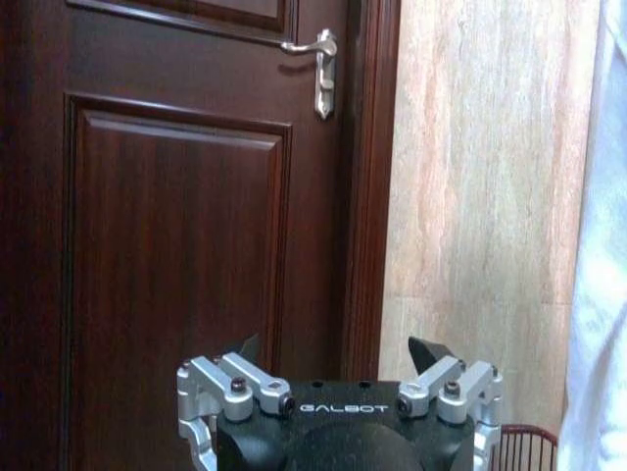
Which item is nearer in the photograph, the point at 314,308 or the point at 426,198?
the point at 426,198

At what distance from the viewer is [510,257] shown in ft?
2.263

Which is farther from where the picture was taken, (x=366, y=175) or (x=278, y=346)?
(x=278, y=346)

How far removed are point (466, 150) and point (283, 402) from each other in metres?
0.646

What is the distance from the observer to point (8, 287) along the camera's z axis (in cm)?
58.7

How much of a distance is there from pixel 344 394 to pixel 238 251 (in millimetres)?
567

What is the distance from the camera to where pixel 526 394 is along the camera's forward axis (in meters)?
0.708

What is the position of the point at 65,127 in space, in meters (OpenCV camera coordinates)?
(-0.479, -0.157, 0.592)

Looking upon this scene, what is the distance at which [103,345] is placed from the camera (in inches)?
24.74

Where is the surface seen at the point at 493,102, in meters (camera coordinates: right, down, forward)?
(0.362, -0.214, 0.669)

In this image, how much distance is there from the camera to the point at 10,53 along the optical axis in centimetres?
57.0

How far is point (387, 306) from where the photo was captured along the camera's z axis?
64.0 cm

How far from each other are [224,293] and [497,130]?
628mm

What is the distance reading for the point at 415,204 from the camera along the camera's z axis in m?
0.644

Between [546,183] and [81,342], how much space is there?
998 millimetres

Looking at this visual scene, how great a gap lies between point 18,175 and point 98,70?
20.3 cm

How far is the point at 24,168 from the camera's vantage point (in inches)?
22.93

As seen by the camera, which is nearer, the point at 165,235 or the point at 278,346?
the point at 165,235

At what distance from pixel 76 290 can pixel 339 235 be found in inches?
20.59

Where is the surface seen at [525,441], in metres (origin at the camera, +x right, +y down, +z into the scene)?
(0.431, 0.319, 0.670)

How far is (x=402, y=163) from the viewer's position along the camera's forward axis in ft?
2.082
